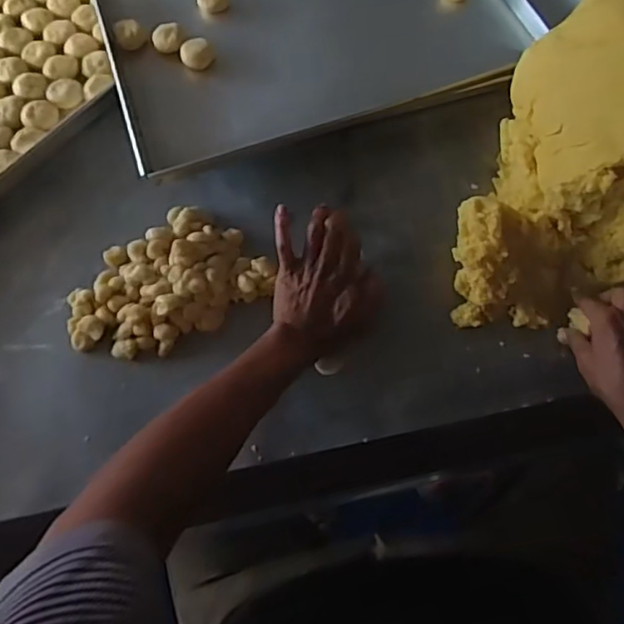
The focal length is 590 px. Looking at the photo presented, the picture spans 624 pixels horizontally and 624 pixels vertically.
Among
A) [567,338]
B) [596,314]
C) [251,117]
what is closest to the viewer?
[596,314]

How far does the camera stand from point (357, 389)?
0.597 meters

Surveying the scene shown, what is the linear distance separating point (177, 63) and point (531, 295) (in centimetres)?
48.7

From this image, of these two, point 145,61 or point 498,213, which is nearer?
point 498,213

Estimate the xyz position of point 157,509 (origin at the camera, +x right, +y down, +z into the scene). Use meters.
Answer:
(-0.092, 0.116, 0.414)

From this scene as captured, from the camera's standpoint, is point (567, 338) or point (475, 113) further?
point (475, 113)

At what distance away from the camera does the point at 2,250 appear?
65.5 cm

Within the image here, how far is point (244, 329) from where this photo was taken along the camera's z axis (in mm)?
629

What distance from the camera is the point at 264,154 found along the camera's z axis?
2.142 ft

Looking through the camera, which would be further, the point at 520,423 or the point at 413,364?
the point at 520,423

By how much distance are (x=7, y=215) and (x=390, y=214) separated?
40.6 cm

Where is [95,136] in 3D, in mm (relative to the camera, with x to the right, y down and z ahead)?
(-241, -200, 673)

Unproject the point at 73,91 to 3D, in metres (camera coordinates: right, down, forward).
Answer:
(-0.282, -0.266, 0.706)

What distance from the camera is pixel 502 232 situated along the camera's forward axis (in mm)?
572

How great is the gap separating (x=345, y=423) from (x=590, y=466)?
0.891ft

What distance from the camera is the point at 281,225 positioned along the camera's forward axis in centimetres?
59.6

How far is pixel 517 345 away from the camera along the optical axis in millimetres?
594

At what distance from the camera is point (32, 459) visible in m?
0.598

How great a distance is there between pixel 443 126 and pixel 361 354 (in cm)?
27.6

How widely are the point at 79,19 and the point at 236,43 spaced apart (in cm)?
21.0

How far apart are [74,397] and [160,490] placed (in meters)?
0.232

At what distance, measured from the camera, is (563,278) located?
59.5 cm

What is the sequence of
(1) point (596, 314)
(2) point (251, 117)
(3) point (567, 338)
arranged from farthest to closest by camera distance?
(2) point (251, 117), (3) point (567, 338), (1) point (596, 314)
